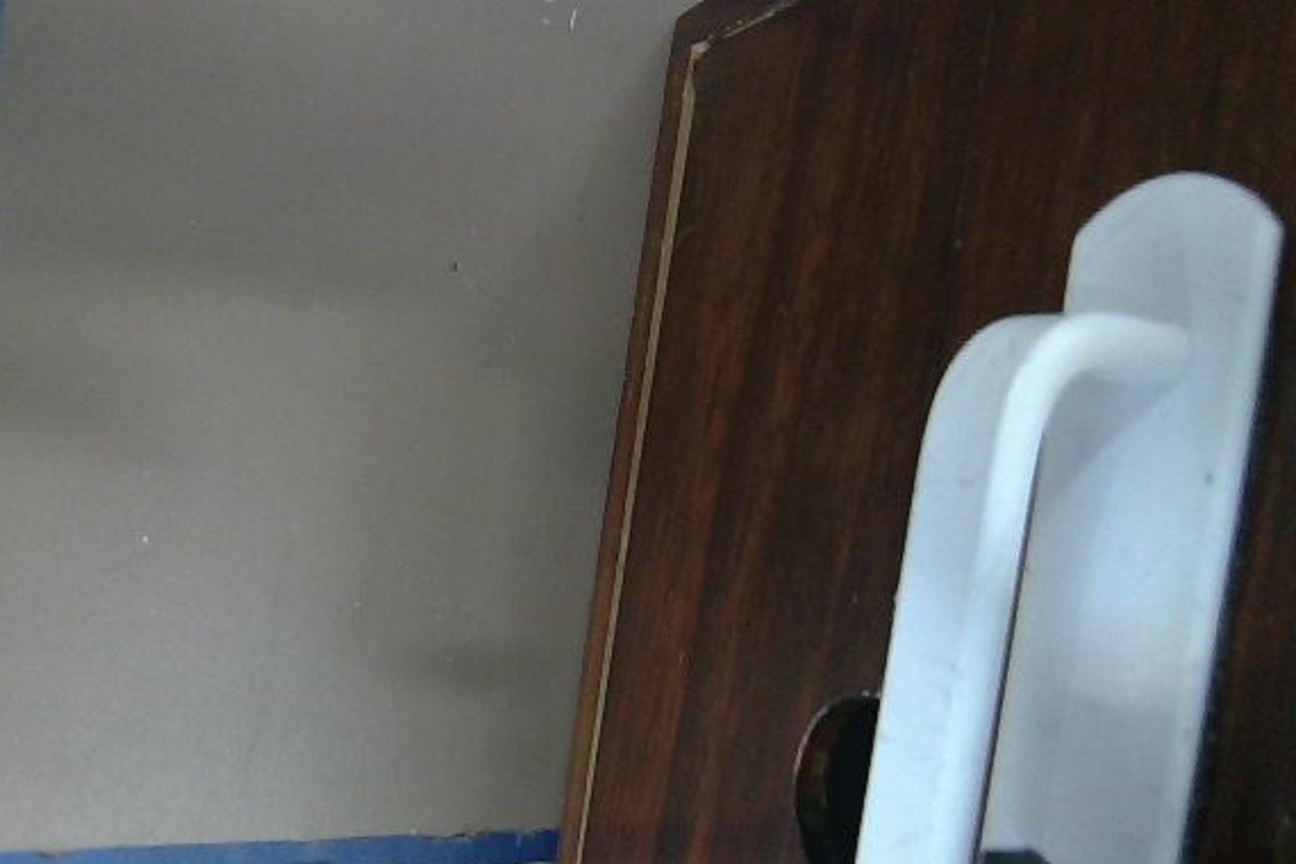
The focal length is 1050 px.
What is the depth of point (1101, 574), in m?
0.140
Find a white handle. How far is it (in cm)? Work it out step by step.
Position in the image: (1156, 335)
Edge pixels: (898, 587), (1213, 638)
Size in pixels = sqrt((1213 - 898)^2 + (638 - 587)^2) = 319 px
Real size: about 3.9 cm
Depth = focal length * real size / size in pixels = 1050 * 3.9 / 319 = 12.8 cm
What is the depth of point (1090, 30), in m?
0.163
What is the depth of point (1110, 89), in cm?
15.9
